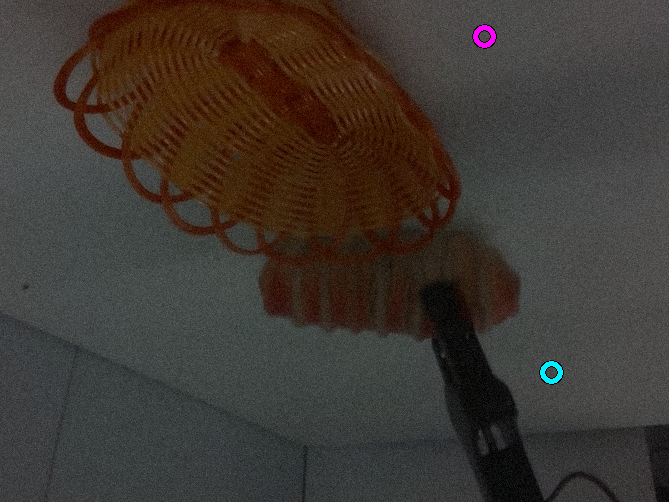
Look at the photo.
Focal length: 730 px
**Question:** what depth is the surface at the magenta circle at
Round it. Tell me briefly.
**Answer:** Roughly 11in.

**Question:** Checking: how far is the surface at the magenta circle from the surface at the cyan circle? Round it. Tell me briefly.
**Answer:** Somewhere around 17in.

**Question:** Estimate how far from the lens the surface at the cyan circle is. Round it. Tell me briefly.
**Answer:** It's 25in away.

